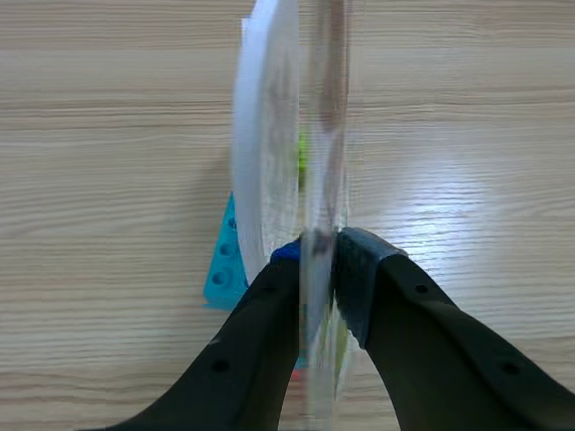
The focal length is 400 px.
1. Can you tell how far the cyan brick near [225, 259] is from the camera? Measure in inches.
Roughly 8.1 in from the viewpoint.
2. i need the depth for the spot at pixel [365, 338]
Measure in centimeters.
The spot at pixel [365, 338] sits about 11.0 cm away.
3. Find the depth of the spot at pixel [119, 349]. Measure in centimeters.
Approximately 20.1 cm.
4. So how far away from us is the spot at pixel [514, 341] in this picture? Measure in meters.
About 0.204 m.
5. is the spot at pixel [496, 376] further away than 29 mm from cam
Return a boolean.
True
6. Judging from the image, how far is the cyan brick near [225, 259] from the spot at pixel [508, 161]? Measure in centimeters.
About 20.3 cm.
